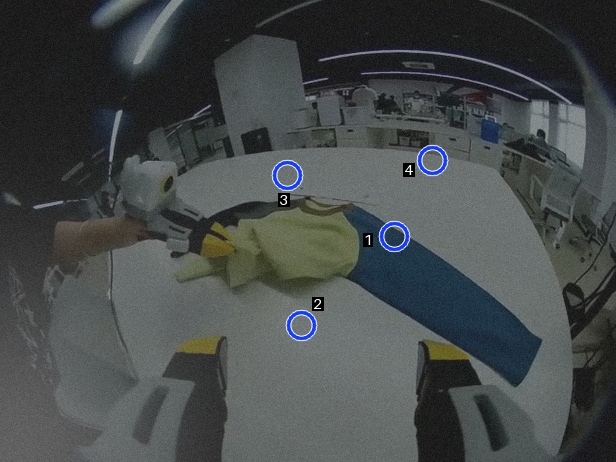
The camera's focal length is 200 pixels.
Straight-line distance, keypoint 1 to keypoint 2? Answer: roughly 22.3 cm
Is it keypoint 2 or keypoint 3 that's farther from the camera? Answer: keypoint 3
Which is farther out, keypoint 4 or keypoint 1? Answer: keypoint 4
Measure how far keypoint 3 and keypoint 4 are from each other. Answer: roughly 62.0 cm
